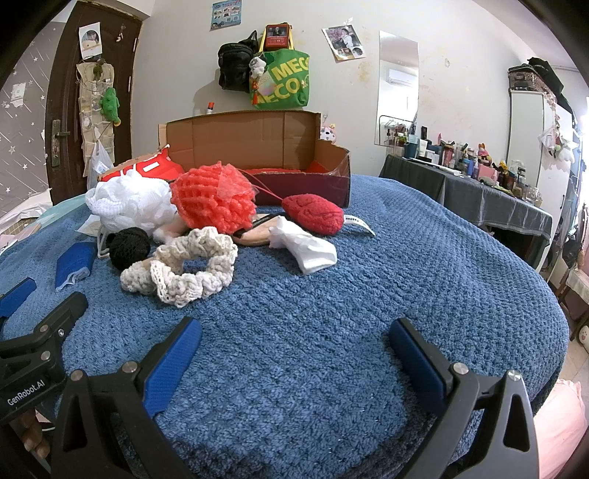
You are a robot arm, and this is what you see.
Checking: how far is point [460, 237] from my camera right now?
Maybe 8.6 in.

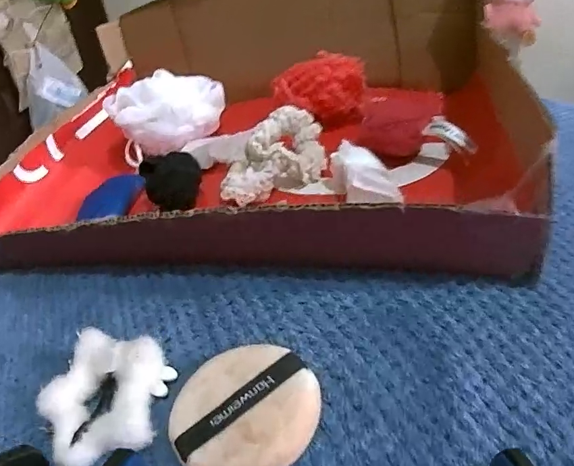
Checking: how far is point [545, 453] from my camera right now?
Maybe 3.8 in.

